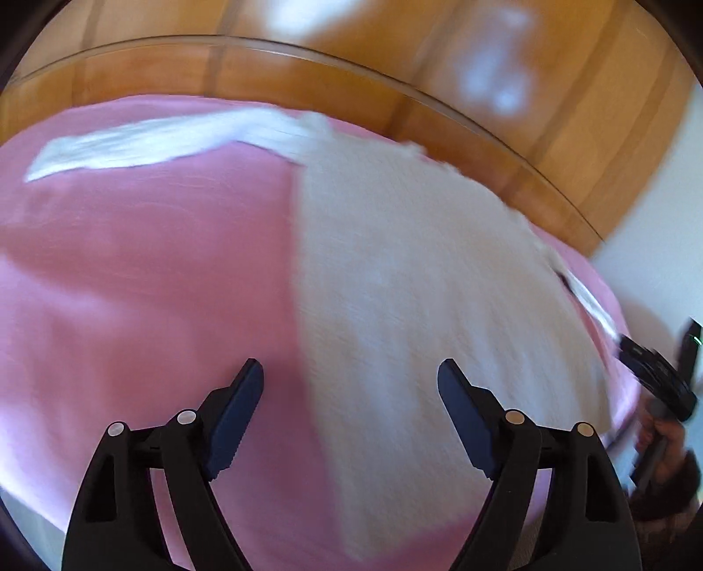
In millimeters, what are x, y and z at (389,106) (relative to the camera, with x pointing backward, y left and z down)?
(-472, -78, -393)

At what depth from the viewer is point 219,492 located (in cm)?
8.1

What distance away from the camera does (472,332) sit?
19.9cm

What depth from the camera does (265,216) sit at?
20.5cm

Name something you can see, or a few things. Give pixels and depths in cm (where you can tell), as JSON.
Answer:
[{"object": "glossy wooden panelled wall", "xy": [352, 57]}, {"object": "pink bed cover", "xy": [145, 281], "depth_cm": 12.7}, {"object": "white ribbed knit sweater", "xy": [422, 281], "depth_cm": 21.3}]

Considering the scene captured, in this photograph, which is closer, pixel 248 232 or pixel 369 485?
pixel 369 485

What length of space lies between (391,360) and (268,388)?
0.07 meters

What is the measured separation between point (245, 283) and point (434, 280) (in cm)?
14.8

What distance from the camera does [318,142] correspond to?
32.8 centimetres

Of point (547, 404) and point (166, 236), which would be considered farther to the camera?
point (547, 404)

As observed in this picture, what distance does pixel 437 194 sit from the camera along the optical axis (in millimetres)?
351

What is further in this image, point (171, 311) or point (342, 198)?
point (342, 198)

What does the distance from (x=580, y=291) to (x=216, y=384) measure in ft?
2.21

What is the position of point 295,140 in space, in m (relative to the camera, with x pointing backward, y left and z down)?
(-0.308, 0.073, -0.197)

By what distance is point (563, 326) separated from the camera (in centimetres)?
28.5

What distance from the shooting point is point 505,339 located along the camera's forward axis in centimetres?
21.2

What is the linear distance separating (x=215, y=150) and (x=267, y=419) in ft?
0.91

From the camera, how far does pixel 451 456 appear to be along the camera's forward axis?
0.425 feet
